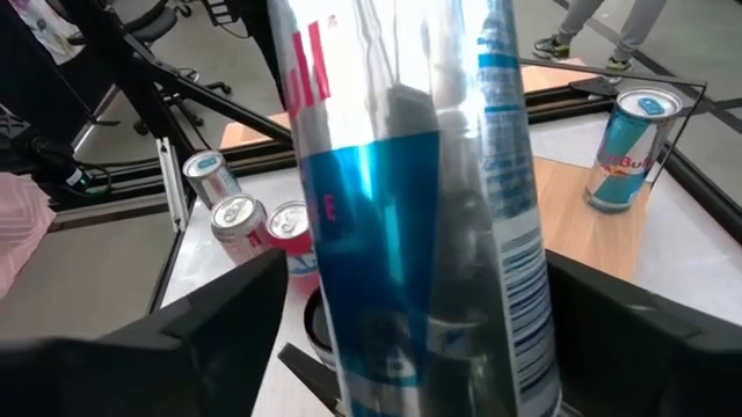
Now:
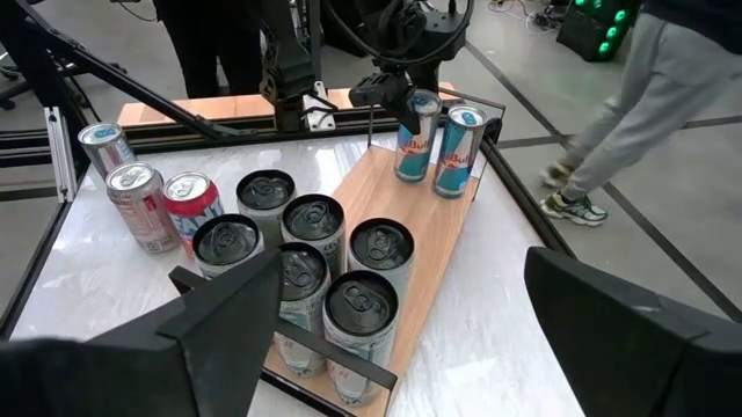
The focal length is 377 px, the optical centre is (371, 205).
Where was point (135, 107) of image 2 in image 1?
[235, 127]
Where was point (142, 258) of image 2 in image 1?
hidden
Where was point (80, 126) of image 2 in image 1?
[187, 155]
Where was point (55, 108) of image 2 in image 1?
[165, 138]
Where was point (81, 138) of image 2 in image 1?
[186, 171]
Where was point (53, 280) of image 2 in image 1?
hidden
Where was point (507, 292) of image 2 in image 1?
hidden
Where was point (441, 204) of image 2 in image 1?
[600, 222]
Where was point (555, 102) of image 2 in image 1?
[700, 63]
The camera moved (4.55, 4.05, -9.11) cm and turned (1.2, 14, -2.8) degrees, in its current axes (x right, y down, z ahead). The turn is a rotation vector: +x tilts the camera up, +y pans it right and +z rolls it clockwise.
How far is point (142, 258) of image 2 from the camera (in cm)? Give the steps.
In image 1: hidden, so can't triangulate
Depth by eye ≈ 52.7 cm
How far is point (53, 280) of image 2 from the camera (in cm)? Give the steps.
In image 1: hidden, so can't triangulate
Depth by eye ≈ 49.5 cm
